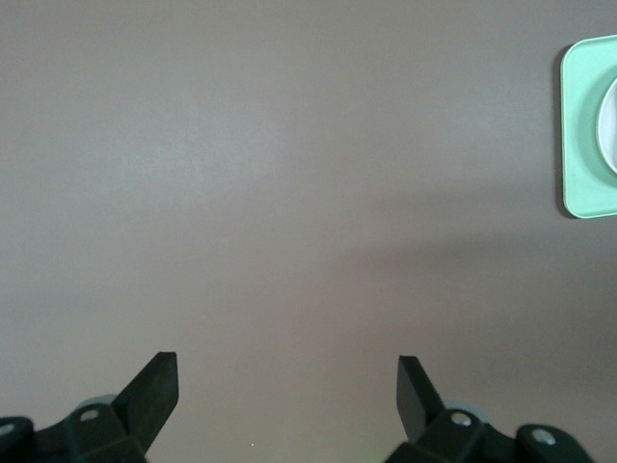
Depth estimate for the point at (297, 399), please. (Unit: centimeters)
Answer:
63.6
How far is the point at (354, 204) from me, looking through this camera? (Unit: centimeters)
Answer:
58.7
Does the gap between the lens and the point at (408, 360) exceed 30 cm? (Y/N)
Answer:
N
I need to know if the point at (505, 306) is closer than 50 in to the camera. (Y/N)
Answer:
Y
